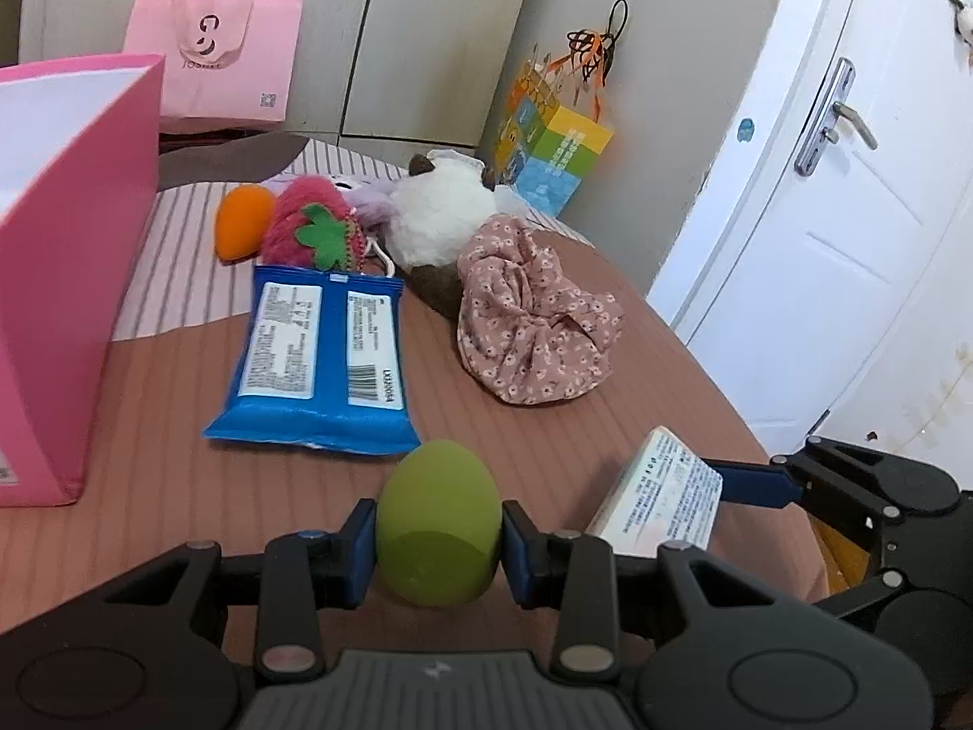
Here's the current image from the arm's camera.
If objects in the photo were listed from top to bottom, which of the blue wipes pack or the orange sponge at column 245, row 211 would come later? The blue wipes pack
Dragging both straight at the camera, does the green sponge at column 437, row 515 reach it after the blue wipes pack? No
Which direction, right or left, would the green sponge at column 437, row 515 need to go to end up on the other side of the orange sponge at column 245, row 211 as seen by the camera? Left
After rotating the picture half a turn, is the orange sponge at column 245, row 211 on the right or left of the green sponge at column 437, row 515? Right
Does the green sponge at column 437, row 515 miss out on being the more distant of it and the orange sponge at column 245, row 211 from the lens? Yes
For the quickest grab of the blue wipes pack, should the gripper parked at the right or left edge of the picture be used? Left
